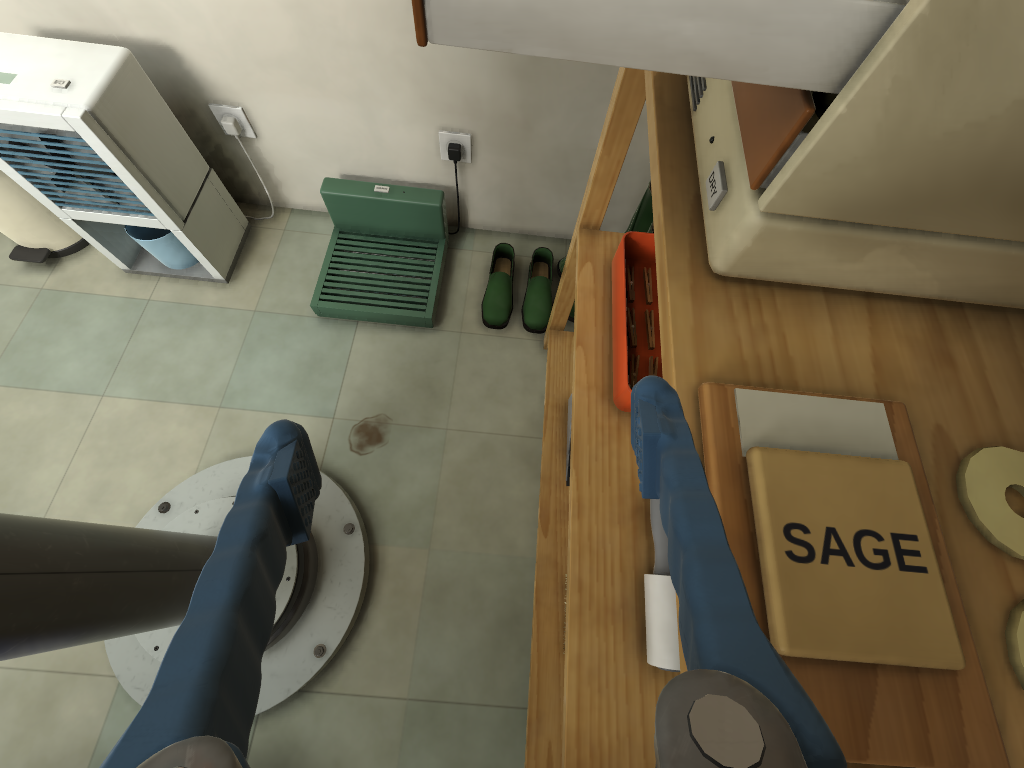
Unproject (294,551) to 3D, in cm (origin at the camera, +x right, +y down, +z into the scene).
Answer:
(-44.9, 34.6, 89.5)

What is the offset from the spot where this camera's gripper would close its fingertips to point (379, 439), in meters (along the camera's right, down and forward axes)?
(-0.332, 0.126, 0.962)

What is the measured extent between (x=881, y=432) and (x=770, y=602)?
0.461 ft

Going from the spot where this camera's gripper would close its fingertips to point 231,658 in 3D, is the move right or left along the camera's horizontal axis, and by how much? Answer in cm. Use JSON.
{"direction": "left", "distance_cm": 3.9}

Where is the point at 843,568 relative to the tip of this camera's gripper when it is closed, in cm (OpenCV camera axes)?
(19.5, 8.1, 6.0)

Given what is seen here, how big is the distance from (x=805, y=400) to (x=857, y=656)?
0.144 metres

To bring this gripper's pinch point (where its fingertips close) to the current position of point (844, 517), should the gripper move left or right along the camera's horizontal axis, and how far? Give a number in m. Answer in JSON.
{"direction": "right", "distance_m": 0.204}

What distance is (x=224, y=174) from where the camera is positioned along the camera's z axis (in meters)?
1.303

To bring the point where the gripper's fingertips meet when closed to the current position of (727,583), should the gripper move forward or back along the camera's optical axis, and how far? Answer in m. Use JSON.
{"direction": "back", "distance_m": 0.092}

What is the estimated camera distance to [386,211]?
48.77 inches

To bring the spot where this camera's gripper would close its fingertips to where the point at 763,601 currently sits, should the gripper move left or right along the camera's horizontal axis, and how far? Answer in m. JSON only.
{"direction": "right", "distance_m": 0.153}

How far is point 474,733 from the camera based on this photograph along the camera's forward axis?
2.991ft

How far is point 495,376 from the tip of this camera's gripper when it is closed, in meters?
1.055

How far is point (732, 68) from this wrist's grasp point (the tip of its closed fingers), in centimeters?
21.3

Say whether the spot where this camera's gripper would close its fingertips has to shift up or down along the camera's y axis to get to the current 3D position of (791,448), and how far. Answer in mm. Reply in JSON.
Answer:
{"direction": "down", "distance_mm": 21}

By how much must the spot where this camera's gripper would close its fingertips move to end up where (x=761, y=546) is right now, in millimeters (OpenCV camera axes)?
(154, 71, 67)

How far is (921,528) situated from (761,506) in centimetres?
9.1

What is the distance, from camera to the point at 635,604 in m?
0.572

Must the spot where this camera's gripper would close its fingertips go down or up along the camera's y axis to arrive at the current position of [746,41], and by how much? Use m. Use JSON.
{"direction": "up", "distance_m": 0.176}

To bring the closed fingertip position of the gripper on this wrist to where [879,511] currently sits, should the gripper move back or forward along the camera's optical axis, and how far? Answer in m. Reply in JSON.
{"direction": "forward", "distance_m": 0.074}
